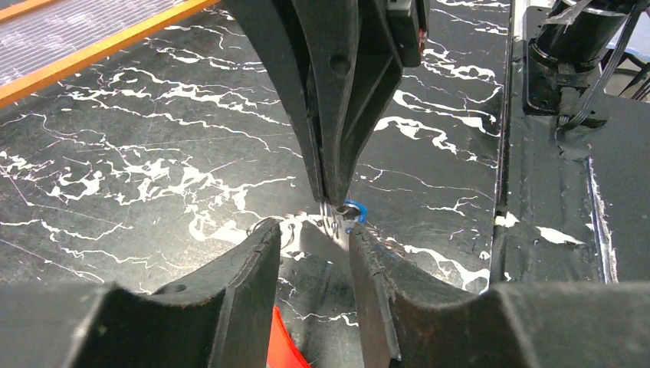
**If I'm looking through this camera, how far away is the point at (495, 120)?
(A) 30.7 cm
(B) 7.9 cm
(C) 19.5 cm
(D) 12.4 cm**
A

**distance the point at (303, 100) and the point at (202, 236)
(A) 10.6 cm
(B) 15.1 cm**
B

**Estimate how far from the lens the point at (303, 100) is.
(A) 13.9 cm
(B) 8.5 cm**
A

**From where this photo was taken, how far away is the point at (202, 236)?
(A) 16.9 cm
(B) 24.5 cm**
B

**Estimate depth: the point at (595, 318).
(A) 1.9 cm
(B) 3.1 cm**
B

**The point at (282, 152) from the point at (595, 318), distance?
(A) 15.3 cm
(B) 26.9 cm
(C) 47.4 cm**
B

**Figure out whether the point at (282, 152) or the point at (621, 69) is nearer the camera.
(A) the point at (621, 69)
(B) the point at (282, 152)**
B

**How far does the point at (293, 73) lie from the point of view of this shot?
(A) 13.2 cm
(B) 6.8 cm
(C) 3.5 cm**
A

